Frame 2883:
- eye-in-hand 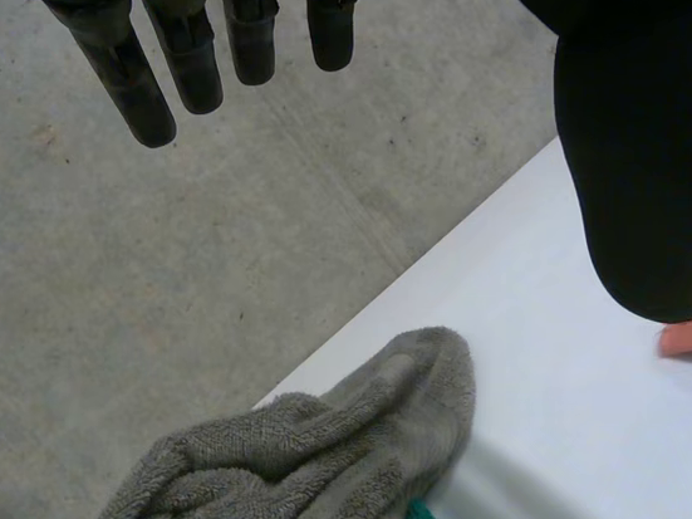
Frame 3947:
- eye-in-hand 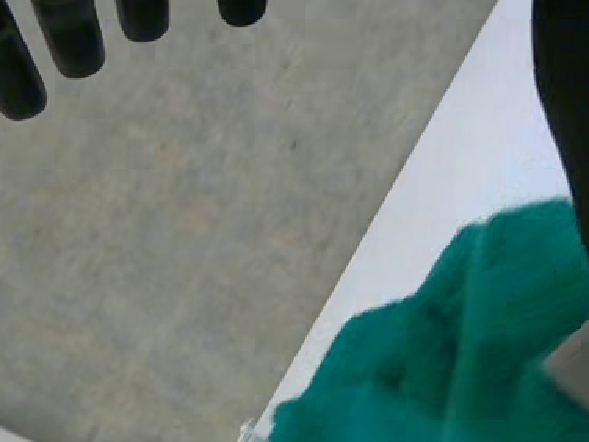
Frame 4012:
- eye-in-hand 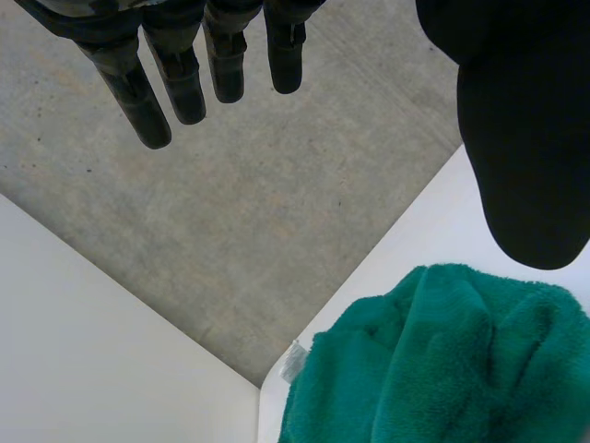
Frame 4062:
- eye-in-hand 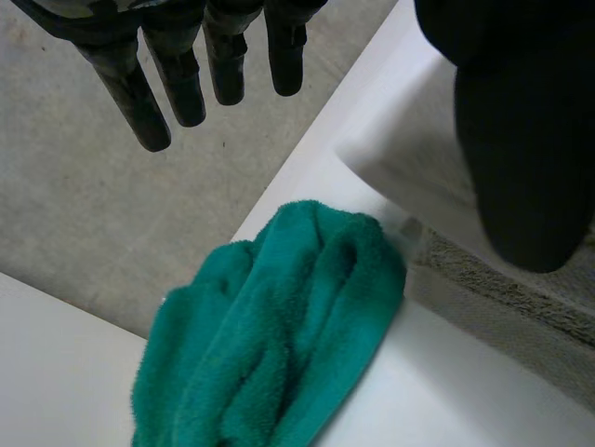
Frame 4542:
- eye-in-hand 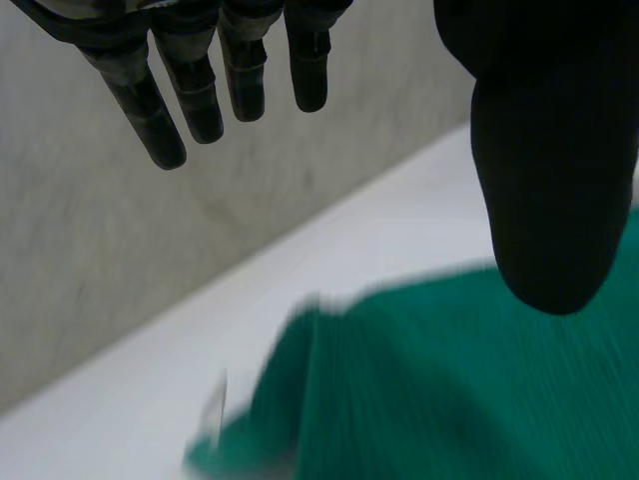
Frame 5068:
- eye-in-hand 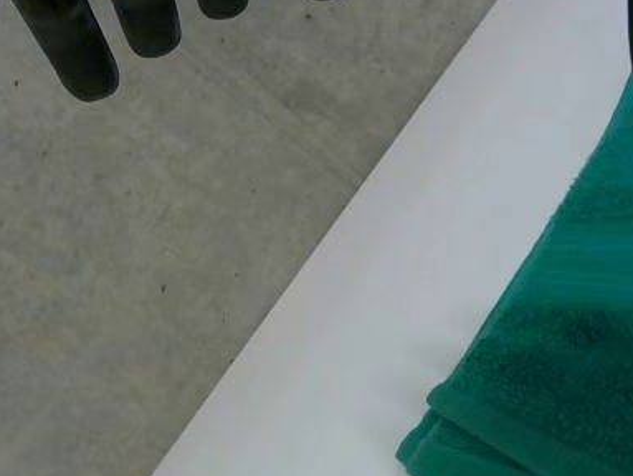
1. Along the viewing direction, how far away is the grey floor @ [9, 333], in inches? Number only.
23.6
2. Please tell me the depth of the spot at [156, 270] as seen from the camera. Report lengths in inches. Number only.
25.0
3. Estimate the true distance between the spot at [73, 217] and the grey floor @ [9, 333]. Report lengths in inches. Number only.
4.7
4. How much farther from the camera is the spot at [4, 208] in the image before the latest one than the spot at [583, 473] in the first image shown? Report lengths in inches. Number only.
11.6
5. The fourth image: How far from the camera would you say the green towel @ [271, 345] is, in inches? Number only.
7.8
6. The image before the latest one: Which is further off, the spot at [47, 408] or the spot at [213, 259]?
spot at [213, 259]
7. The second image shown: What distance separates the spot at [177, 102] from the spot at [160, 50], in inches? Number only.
1.8
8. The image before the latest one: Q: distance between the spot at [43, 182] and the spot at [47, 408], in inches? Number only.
11.9
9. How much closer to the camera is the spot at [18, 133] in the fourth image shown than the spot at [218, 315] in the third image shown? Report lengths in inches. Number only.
5.2
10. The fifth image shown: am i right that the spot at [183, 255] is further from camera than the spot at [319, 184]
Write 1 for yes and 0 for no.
0
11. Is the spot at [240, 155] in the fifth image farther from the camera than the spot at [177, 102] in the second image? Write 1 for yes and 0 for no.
1
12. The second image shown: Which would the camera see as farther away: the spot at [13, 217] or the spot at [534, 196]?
spot at [13, 217]
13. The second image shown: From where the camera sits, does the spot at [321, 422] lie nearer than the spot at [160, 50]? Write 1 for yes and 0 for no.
1
